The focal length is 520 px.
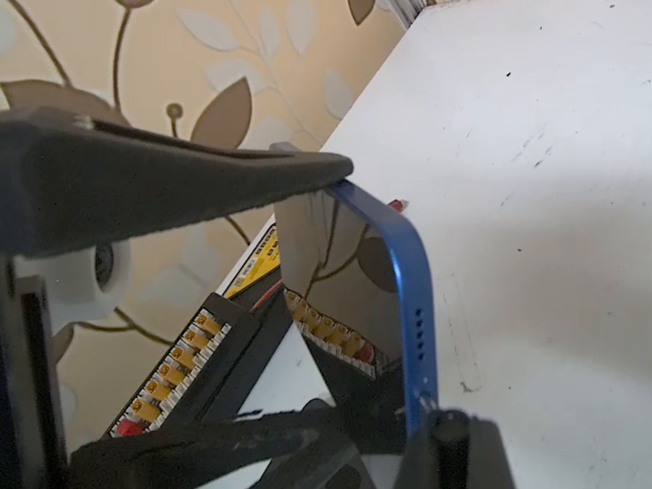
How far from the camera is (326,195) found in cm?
14.9

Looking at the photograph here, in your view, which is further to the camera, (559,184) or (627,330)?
(559,184)

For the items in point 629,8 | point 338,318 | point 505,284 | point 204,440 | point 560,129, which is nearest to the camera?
point 338,318

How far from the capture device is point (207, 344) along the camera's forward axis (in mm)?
475

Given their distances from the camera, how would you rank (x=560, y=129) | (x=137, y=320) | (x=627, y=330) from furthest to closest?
(x=137, y=320) > (x=560, y=129) > (x=627, y=330)

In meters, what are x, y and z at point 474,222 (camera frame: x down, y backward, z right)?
(-0.016, -0.400, 0.120)

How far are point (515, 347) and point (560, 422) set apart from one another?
52mm

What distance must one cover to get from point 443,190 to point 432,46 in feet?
0.851

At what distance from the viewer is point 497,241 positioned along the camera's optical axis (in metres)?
0.371

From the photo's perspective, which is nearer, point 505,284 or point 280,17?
point 505,284

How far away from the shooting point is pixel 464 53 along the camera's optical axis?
1.862 ft

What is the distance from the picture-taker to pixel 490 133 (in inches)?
17.80

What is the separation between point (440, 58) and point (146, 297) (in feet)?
1.364

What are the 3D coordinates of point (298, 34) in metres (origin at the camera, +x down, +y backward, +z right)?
(-0.259, -0.672, -0.033)

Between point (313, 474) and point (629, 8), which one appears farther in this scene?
point (629, 8)

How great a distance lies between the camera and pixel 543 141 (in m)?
0.399

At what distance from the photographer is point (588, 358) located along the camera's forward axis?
278 mm

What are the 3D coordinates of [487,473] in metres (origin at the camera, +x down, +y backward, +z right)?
(0.033, -0.083, 0.026)

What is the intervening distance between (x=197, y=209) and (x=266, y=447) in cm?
8.7

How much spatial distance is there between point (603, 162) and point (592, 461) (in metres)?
0.194

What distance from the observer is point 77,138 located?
0.354 feet

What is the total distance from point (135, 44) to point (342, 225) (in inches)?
20.32

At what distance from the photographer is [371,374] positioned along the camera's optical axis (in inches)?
5.73
